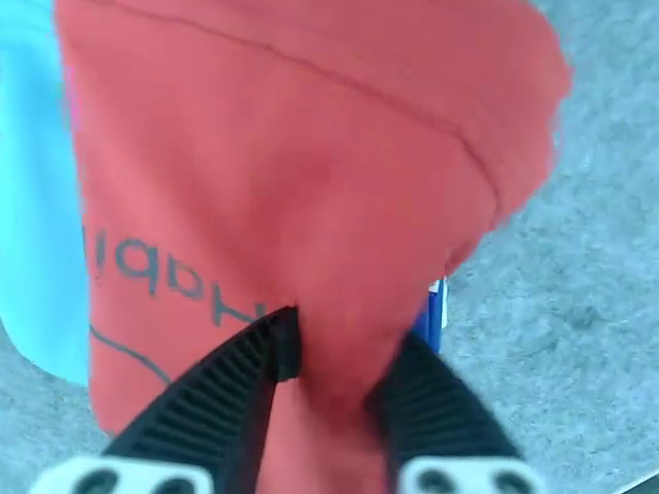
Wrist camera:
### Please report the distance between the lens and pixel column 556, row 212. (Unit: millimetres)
Around 204mm.

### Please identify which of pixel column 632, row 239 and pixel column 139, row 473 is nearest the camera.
Pixel column 139, row 473.

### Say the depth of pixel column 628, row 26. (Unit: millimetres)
Around 183mm.

